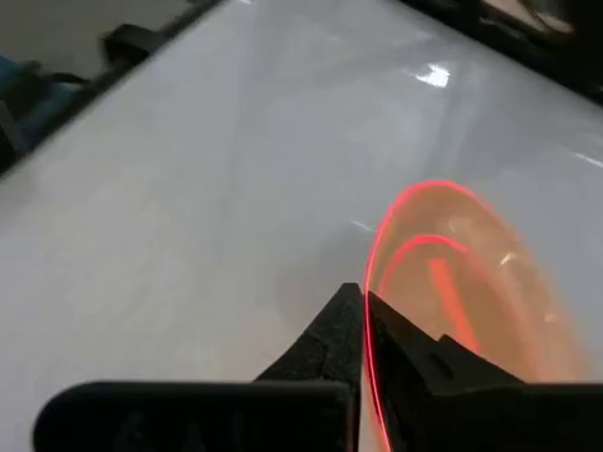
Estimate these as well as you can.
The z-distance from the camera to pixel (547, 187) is 0.346 metres.
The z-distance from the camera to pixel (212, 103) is 0.295 metres.
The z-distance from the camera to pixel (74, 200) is 0.228 metres.
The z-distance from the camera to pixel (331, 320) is 0.082 metres.
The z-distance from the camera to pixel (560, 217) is 0.329 metres.
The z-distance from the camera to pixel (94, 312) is 0.200 metres.
